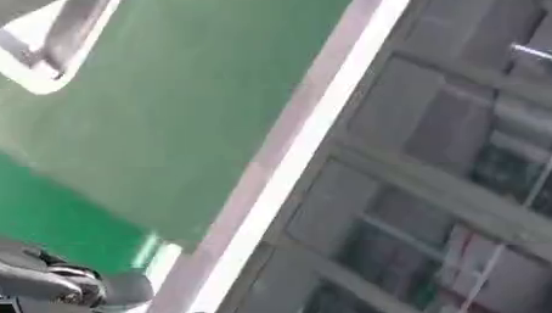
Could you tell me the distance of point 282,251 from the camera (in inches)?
105.16

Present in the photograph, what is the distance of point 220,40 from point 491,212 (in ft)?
7.267

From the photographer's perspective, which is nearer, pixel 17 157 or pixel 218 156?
pixel 17 157

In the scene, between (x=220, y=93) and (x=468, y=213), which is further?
(x=468, y=213)

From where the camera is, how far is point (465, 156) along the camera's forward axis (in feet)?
8.791

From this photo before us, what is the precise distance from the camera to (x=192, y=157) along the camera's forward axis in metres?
0.610

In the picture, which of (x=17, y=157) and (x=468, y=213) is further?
(x=468, y=213)

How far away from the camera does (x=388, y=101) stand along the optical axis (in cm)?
283.1

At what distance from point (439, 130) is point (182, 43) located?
7.861 feet

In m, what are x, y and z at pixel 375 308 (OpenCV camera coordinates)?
(0.451, 0.707, 2.475)

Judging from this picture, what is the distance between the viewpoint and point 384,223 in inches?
104.05

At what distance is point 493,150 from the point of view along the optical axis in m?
2.659

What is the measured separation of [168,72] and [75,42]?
22.1cm

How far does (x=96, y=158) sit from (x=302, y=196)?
2.286 m

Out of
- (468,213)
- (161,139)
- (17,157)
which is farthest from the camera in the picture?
(468,213)

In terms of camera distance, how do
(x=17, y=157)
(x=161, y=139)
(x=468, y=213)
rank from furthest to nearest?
1. (x=468, y=213)
2. (x=161, y=139)
3. (x=17, y=157)

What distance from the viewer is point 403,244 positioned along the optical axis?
8.509 feet

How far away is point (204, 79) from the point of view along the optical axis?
569 mm

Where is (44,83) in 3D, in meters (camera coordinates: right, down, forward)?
(-0.129, -0.041, 0.283)

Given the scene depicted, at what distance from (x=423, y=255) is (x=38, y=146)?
236.6 centimetres

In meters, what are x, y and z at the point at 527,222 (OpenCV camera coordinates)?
(1.078, 0.295, 2.454)

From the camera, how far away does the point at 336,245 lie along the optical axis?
2.653m

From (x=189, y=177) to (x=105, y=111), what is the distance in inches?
7.06
